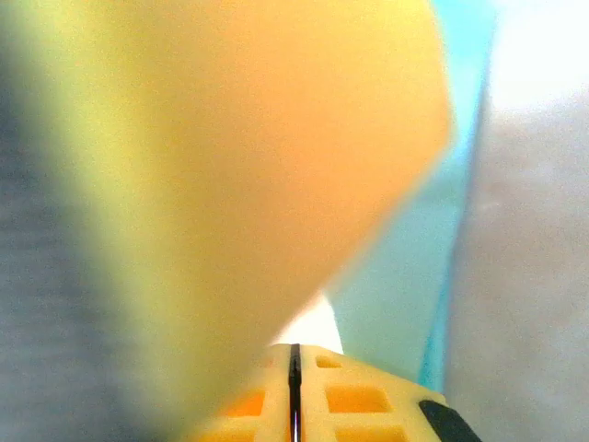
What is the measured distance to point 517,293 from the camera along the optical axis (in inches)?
2.58

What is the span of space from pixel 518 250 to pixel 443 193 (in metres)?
0.016

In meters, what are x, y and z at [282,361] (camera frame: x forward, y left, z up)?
(0.079, 0.003, -0.030)

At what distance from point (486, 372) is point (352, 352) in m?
0.036

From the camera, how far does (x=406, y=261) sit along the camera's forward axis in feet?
0.260

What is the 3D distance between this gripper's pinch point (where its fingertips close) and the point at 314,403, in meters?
0.032

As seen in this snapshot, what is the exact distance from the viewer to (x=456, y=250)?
7.2 centimetres

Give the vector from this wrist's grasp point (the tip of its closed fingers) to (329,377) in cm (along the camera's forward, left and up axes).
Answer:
(-2.2, -0.6, 0.5)

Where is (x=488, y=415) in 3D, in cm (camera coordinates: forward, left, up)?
(7.6, -4.1, -4.0)

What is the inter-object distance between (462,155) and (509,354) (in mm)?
39

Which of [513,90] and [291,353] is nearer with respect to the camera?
[513,90]

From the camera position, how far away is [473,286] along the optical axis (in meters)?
0.071

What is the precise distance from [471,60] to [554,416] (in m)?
0.066

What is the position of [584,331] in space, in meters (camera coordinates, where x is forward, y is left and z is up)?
(0.060, -0.048, -0.018)

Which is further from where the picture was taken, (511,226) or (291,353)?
(291,353)

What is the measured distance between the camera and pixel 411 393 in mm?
65

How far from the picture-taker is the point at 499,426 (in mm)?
75

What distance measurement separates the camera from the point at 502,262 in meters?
0.066

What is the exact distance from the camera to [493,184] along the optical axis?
6.4 cm

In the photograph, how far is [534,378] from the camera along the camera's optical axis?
67mm

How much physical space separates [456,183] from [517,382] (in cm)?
4.1
